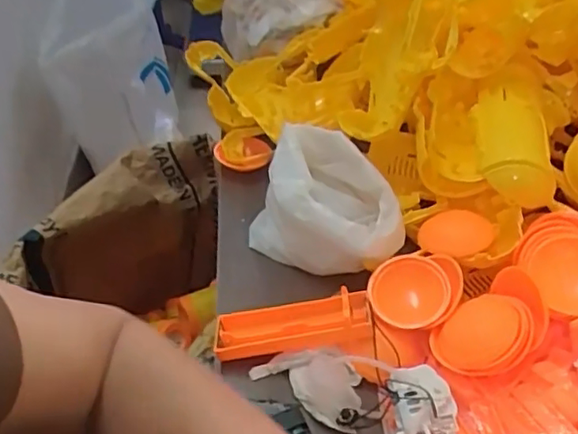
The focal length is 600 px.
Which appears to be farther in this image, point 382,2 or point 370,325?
point 382,2

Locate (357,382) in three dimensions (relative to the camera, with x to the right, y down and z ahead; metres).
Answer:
(0.047, 0.114, 0.417)

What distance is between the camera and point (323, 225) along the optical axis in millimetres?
446

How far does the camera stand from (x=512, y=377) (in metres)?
0.383

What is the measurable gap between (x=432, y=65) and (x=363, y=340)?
21.5 centimetres

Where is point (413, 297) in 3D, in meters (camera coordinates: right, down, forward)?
(0.087, 0.056, 0.422)

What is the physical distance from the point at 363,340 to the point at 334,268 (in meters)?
0.078

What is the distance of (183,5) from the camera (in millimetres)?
2230

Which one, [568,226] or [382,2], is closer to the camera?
[568,226]

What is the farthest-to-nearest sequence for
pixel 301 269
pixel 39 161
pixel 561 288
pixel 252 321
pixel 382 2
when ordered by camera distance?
pixel 39 161, pixel 382 2, pixel 301 269, pixel 252 321, pixel 561 288

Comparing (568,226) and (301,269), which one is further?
(301,269)

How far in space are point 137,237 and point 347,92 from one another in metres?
0.403

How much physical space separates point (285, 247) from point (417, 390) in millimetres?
164

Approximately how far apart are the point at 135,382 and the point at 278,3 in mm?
490

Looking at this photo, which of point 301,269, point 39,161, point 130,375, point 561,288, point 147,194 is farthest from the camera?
point 39,161

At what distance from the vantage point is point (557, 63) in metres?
0.497

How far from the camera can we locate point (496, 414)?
1.229 feet

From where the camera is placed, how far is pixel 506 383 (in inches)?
15.11

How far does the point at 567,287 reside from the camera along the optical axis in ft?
1.292

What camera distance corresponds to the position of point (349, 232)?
43.6cm

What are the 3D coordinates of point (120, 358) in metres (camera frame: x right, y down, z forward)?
(-0.092, 0.077, 0.328)

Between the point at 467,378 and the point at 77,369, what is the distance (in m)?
0.242

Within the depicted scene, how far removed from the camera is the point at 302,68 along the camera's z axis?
0.631 meters
